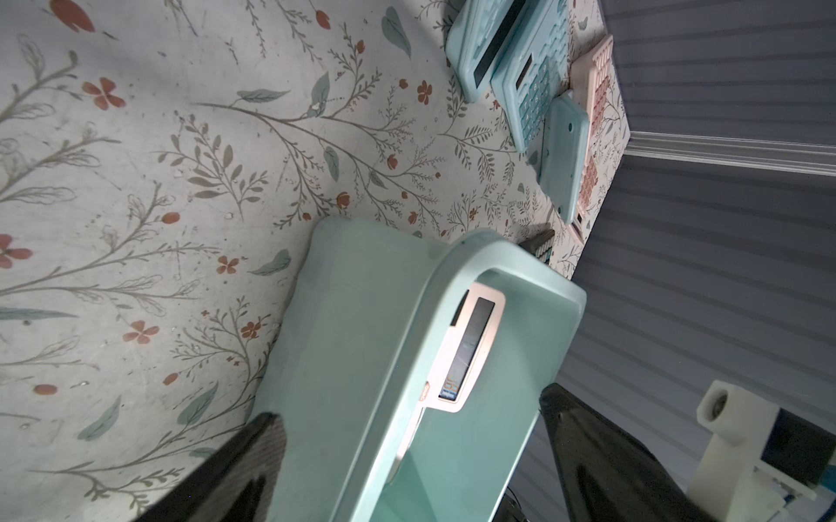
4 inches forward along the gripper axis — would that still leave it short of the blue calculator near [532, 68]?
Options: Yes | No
Yes
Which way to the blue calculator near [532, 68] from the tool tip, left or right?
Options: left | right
right
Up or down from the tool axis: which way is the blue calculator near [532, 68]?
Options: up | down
up
